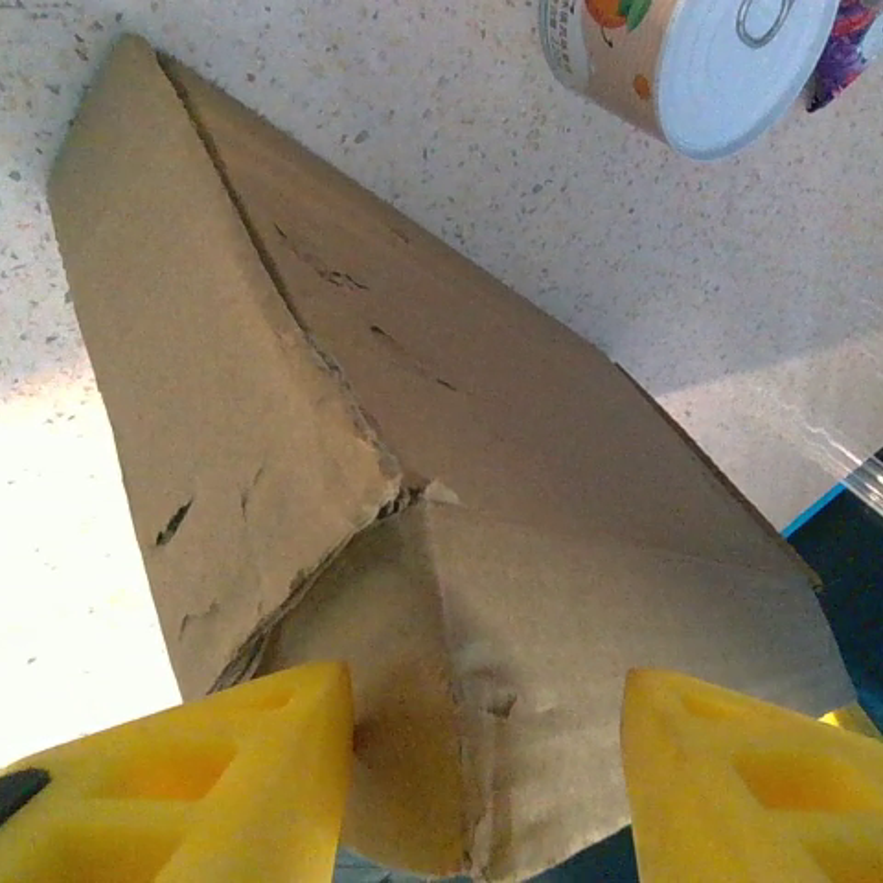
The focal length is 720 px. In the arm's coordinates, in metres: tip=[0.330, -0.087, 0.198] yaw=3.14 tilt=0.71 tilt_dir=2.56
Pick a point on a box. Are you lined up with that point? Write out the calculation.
Box: at (390, 473)
Spot straight below the gripper: (476, 687)
Error right in the picture ≈ 0.005 m (measured in the arm's xy plane; from this camera angle, the point appears left of the landing spot)
Error up in the picture ≈ 0.014 m
Picture right, in the arm's axes = (cos(yaw), sin(yaw)) = (cos(3.14), sin(3.14)) = (-1.000, 0.002)
Picture up, in the arm's axes = (-sin(yaw), cos(yaw)) = (-0.002, -1.000)
Move = error right × picture right + error up × picture up = 0.005 × (-1.000, 0.002) + 0.014 × (-0.002, -1.000) = (-0.005, -0.014) m
Target = tip + move = (0.330, -0.087) + (-0.005, -0.014) = (0.325, -0.101) m
Length of the move = √((-0.005)² + (-0.014)²) = 0.015 m
Lined up (within 0.02 m)? 0.015 < 0.02, so yes
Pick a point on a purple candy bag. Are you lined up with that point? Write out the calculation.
Purple candy bag: at (865, 32)
Spot straight below the gripper: (476, 687)
Error right in the picture ≈ 0.302 m
Error up in the picture ≈ -0.019 m (measured in the arm's xy plane; from this camera angle, the point appears above the landing spot)
Picture right, in the arm's axes = (cos(yaw), sin(yaw)) = (cos(3.14), sin(3.14)) = (-1.000, 0.002)
Picture up, in the arm's axes = (-sin(yaw), cos(yaw)) = (-0.002, -1.000)
Move = error right × picture right + error up × picture up = 0.302 × (-1.000, 0.002) + (-0.019) × (-0.002, -1.000) = (-0.302, 0.020) m
Target = tip + move = (0.330, -0.087) + (-0.302, 0.020) = (0.028, -0.067) m
Length of the move = √((-0.302)² + 0.020²) = 0.303 m
Lined up (within 0.02 m)? 0.303 ≥ 0.02, so no
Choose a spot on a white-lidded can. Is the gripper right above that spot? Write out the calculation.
White-lidded can: at (701, 72)
Spot straight below the gripper: (476, 687)
Error right in the picture ≈ 0.169 m
Error up in the picture ≈ 0.003 m
Picture right, in the arm's axes = (cos(yaw), sin(yaw)) = (cos(3.14), sin(3.14)) = (-1.000, 0.002)
Picture up, in the arm's axes = (-sin(yaw), cos(yaw)) = (-0.002, -1.000)
Move = error right × picture right + error up × picture up = 0.169 × (-1.000, 0.002) + 0.003 × (-0.002, -1.000) = (-0.169, -0.003) m
Target = tip + move = (0.330, -0.087) + (-0.169, -0.003) = (0.161, -0.090) m
Length of the move = √((-0.169)² + (-0.003)²) = 0.169 m
Lined up (within 0.02 m)? 0.169 ≥ 0.02, so no
